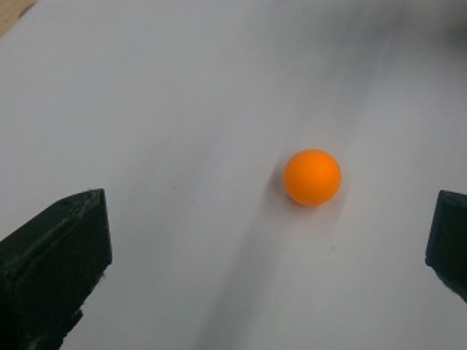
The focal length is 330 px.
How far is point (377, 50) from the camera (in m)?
0.312
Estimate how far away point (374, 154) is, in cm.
26.4
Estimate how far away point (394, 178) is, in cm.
25.4
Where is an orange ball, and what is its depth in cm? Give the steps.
Position in the image: (310, 171)
Endpoints: (283, 177), (340, 177)
Size in the image = 340 − 283 = 57 px
Physical size ≈ 3.8 cm
Distance from the camera = focal length × physical size / size in the image = 330 × 3.8 / 57 = 22.0 cm
